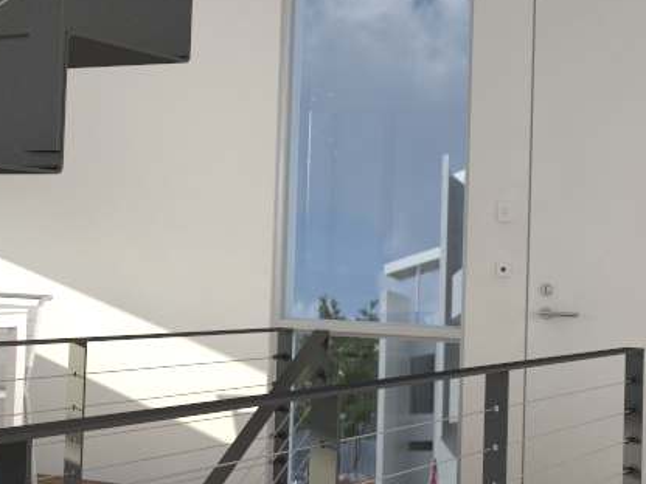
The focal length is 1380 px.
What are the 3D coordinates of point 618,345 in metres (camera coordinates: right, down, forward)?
(0.98, 0.34, 4.54)

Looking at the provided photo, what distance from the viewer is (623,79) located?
456cm

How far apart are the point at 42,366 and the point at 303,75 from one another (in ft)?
5.43

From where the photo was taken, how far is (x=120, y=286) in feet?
18.3

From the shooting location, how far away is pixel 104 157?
5.62 meters

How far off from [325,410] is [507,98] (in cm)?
284

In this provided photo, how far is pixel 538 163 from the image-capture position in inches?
185

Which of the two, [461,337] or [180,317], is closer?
[461,337]

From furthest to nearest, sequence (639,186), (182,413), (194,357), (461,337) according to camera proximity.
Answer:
(194,357) > (461,337) > (639,186) > (182,413)

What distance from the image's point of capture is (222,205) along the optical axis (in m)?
5.33

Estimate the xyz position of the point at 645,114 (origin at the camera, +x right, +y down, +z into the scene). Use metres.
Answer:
(1.07, -0.42, 4.52)

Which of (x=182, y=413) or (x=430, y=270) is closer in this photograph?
(x=182, y=413)

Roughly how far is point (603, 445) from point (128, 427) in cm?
196

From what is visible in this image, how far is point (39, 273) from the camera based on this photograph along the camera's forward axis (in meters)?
5.77

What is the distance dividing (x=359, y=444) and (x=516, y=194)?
1124 millimetres

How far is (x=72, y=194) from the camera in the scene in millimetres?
5698

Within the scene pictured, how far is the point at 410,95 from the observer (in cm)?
503

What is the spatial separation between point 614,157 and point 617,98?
199 millimetres

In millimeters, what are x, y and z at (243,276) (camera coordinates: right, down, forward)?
(-304, 132, 5279)

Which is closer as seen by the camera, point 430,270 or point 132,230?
point 430,270

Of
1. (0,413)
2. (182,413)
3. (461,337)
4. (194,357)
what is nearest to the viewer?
(182,413)

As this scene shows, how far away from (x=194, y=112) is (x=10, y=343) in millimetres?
2540

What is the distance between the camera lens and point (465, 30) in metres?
4.93
